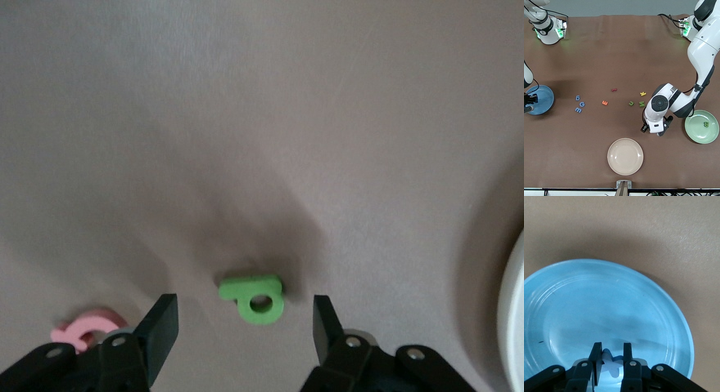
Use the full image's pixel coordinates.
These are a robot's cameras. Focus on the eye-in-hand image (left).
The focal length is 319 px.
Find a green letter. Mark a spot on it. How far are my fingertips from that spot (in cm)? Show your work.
Where the fingertips would meet: pixel (244, 319), depth ≈ 16.4 cm
Green letter: pixel (255, 297), depth ≈ 16.5 cm
Forward = object depth - fingertip depth = 16.5 - 16.4 = 0.1 cm
Right of the fingertips ≈ 0.5 cm
Down from the fingertips ≈ -1.1 cm
Straight-line distance = sqrt(forward^2 + right^2 + down^2) = sqrt(0.1^2 + 0.5^2 + (-1.1)^2) = 1.2 cm
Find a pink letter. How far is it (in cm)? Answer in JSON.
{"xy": [86, 326], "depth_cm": 15.9}
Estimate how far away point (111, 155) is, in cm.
15.4
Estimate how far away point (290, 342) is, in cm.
17.2
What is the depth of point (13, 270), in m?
0.161
